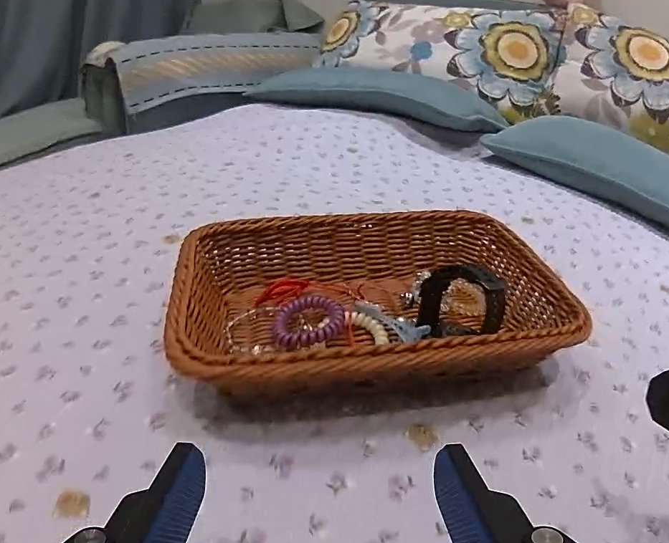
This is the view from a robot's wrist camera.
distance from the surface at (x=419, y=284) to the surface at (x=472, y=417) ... 12.7cm
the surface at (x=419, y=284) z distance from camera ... 36.7cm
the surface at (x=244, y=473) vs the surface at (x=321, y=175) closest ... The surface at (x=244, y=473)
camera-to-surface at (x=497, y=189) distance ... 68.5cm
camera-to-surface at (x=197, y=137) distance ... 89.4cm
